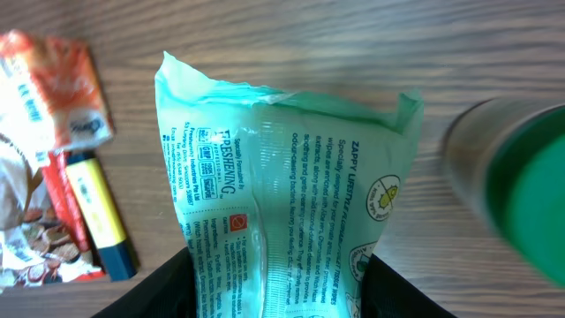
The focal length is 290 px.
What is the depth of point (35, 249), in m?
0.24
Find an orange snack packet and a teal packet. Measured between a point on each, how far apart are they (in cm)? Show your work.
Orange snack packet: pixel (48, 74), depth ≈ 18.6 cm
Teal packet: pixel (289, 162), depth ≈ 7.2 cm
Offset in the image plane ≈ 16.4 cm
Depth offset = 18.6 - 7.2 = 11.4 cm
Distance = sqrt(offset in the image plane^2 + depth offset^2) = sqrt(16.4^2 + 11.4^2) = 20.0 cm
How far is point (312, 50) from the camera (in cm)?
18.1
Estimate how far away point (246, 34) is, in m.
0.19
